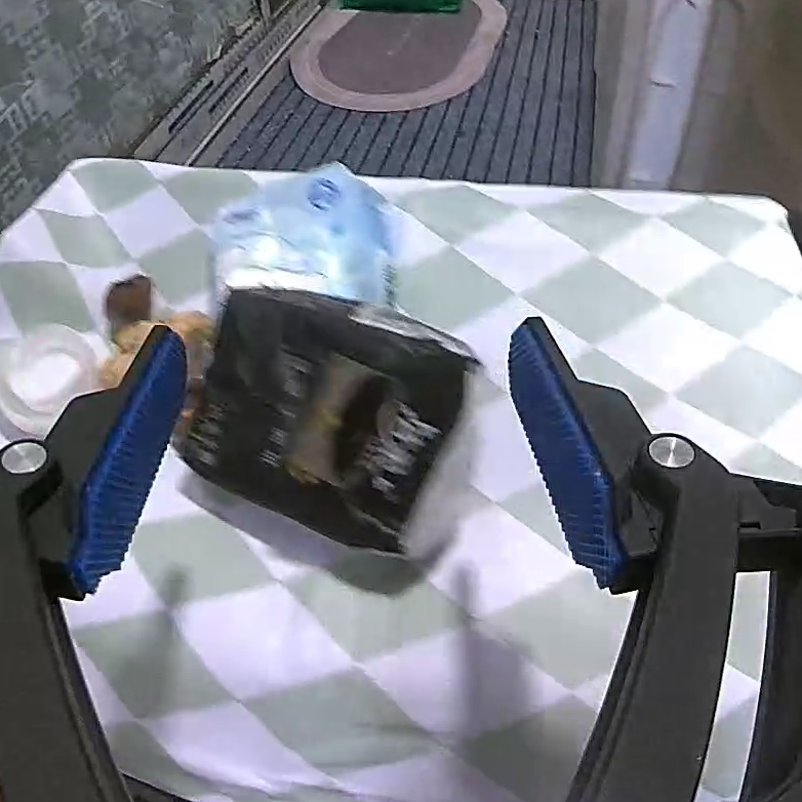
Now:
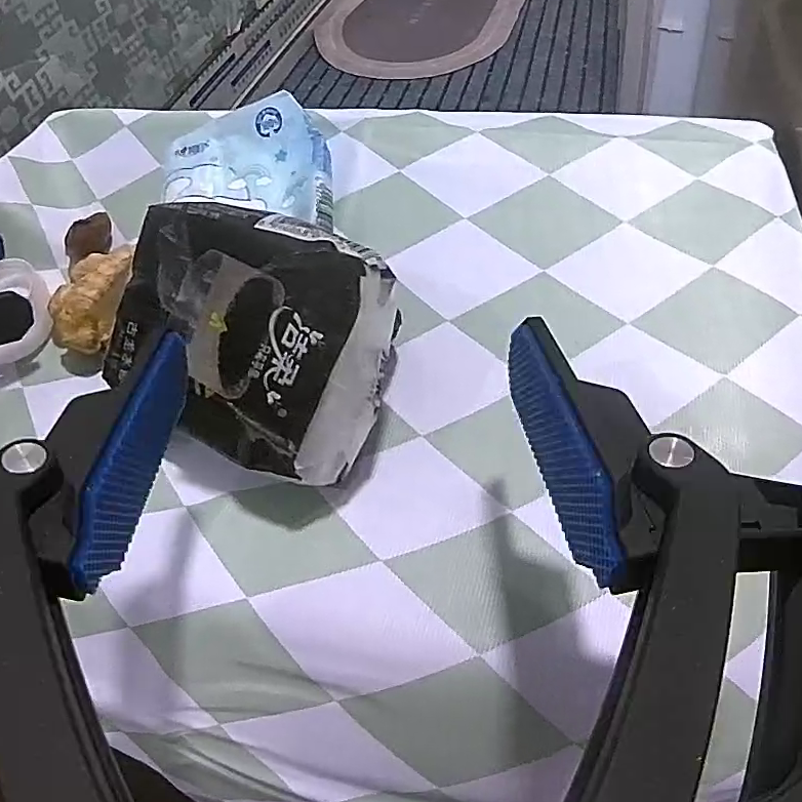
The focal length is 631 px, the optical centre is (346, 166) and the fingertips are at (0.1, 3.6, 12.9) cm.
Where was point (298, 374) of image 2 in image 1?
[413, 465]
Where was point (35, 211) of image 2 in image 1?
[70, 271]
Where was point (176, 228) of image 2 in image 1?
[266, 317]
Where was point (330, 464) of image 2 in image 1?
[427, 538]
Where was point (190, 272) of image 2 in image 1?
[285, 362]
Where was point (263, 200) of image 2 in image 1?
[323, 275]
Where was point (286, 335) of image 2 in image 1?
[394, 426]
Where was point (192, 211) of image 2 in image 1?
[282, 300]
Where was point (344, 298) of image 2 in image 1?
[448, 392]
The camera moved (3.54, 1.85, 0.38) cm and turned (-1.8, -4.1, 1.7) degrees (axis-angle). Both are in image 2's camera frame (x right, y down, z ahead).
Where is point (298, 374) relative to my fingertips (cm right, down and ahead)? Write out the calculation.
Same point in image 1: (413, 465)
Lens distortion: large, but it has little effect on this depth
With the camera's turn undone = (413, 465) rotated by (1.8, 4.1, -1.7) degrees = (466, 441)
Shift in x = 466 − 298 = 168 px
Pixels from centre = 466 − 346 = 120 px
Depth = (focal length × move right − pixels from centre × move ahead) / shift = (631 × 3.54 − 120 × 0.38) / 168 = (2233.74 − 45.6) / 168 = 2188.14 / 168 = 13.0 cm
Right of the camera ≈ -1.0 cm
Down from the camera ≈ 4.5 cm
Offset = (right, down, depth) − fingertips = (-1.0, 4.5, 13.0) − (0.1, 3.6, 12.9) = (-1.1, 0.9, 0.1) cm
Is that point where the fingertips would close? yes
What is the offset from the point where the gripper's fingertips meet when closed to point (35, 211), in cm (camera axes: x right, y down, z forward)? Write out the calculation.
Same point in image 1: (70, 271)
Lens distortion: too large to triangulate
Depth by eye ≈ 23.4 cm
Right of the camera ≈ -12.7 cm
Down from the camera ≈ 1.9 cm
Offset = (right, down, depth) − fingertips = (-12.7, 1.9, 23.4) − (0.1, 3.6, 12.9) = (-12.8, -1.7, 10.5) cm
Is that point where the fingertips would close? no
